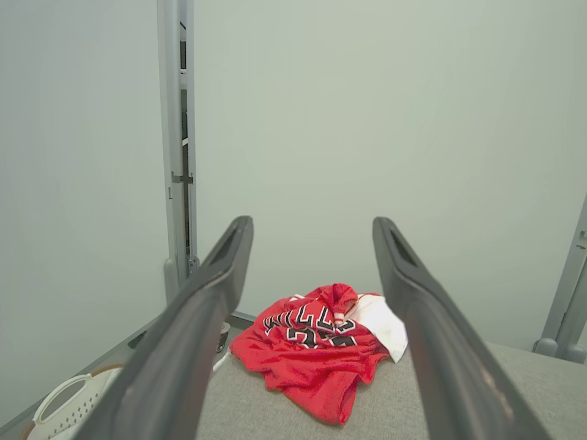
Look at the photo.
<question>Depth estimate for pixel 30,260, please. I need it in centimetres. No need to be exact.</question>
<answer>~56 centimeters</answer>
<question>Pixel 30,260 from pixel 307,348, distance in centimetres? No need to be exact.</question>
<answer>~54 centimeters</answer>
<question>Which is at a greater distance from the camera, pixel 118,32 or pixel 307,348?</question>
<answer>Pixel 118,32</answer>
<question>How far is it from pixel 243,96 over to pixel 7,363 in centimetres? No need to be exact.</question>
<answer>~76 centimeters</answer>
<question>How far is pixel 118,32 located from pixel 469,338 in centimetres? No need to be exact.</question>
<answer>~83 centimeters</answer>
